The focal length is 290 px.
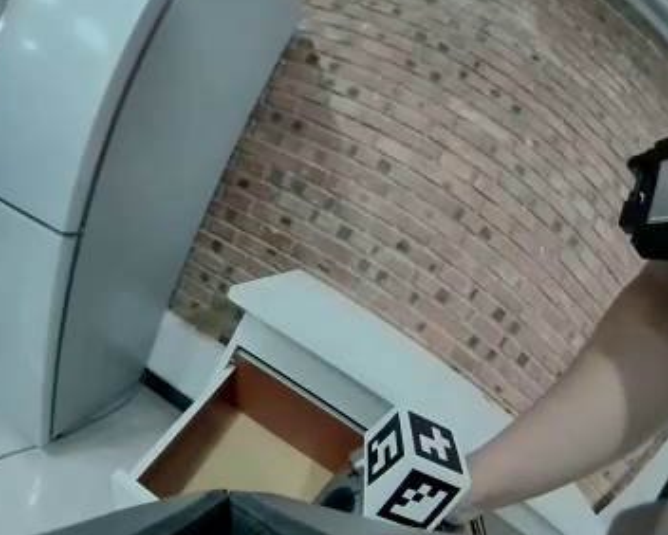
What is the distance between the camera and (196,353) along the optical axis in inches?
38.56

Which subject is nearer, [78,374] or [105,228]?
[105,228]

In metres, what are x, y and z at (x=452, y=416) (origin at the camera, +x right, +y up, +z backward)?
(0.219, -0.238, -0.466)

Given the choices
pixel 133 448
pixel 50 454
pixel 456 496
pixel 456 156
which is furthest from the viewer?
pixel 456 156

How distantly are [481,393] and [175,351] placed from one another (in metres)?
1.143

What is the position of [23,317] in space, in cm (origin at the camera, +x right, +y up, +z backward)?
(-63.9, -5.9, -37.1)

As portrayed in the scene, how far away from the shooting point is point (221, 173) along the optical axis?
0.900m

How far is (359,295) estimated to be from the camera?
0.989 meters

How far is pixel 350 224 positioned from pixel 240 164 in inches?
16.63

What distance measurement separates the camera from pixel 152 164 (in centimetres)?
55.8

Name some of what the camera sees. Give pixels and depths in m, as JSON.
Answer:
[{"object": "brick wall", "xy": [437, 131], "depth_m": 0.966}]

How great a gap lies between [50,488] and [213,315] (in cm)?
81.4

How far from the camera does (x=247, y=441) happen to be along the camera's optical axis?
0.445 meters

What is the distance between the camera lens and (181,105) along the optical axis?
0.565m

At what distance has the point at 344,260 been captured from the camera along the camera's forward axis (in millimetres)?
986

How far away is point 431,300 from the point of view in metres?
0.983

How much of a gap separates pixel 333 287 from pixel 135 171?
0.676 m

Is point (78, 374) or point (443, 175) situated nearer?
point (78, 374)
